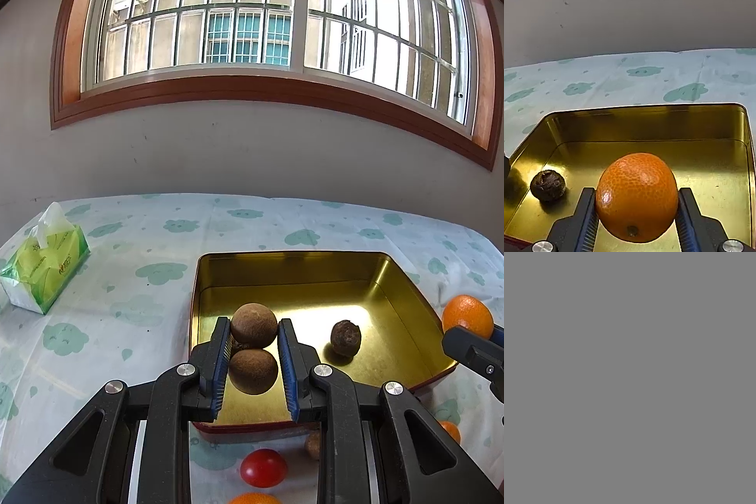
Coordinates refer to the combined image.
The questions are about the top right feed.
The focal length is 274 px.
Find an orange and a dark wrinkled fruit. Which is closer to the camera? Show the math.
Orange: pixel (636, 196), depth ≈ 10.4 cm
Dark wrinkled fruit: pixel (547, 185), depth ≈ 26.5 cm
Compare the depths: 10.4 < 26.5
Closer: orange
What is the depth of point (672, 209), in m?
0.11
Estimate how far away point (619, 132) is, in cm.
32.5
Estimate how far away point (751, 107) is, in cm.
33.7
